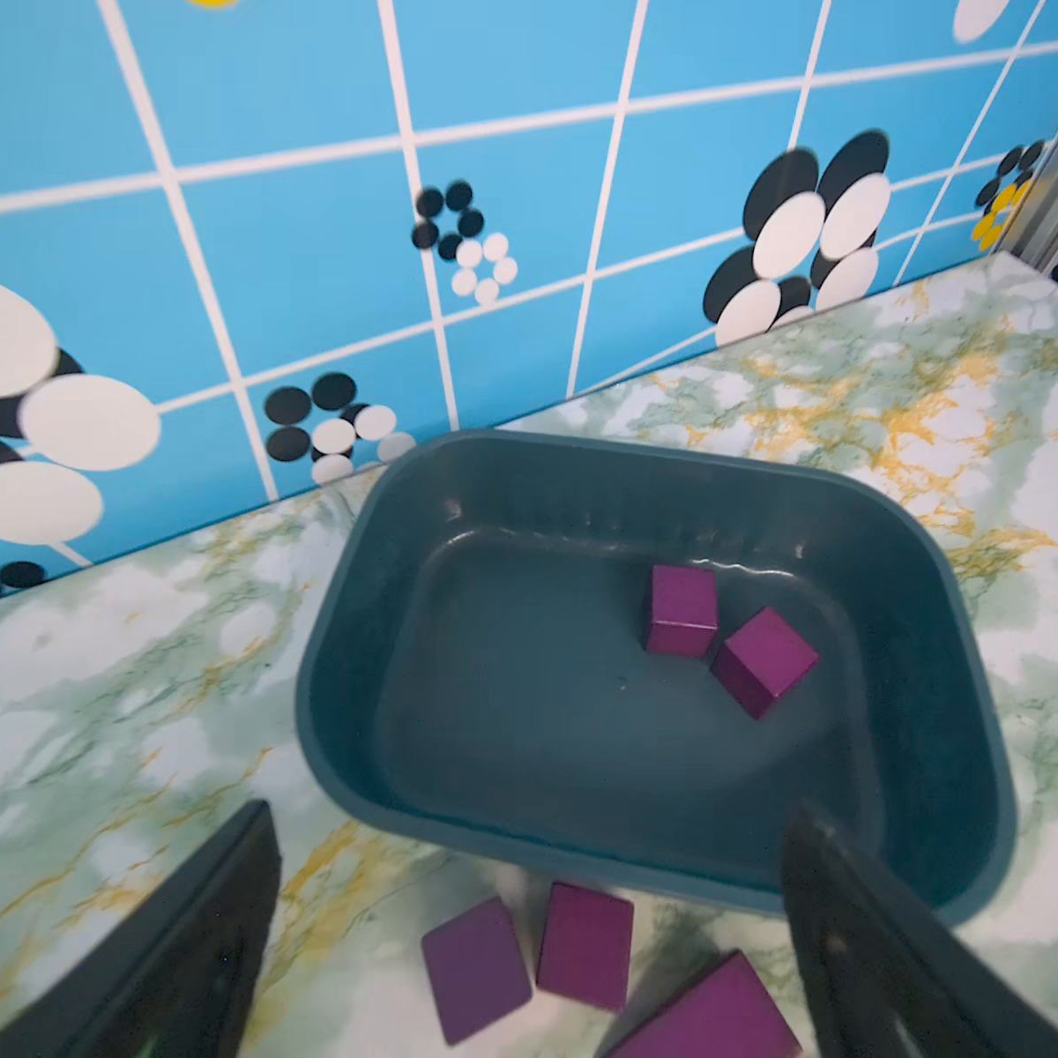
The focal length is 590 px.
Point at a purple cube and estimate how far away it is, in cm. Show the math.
Position in the image: (590, 920)
Edges: (543, 939), (630, 954)
Size in pixels = sqrt((630 - 543)^2 + (954 - 939)^2) = 88 px
Physical size: about 2.9 cm
Distance from the camera = focal length * physical size / size in pixels = 590 * 2.9 / 88 = 19.4 cm
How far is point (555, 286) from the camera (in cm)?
34.6
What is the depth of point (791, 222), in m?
0.394
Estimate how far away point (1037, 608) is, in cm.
29.6
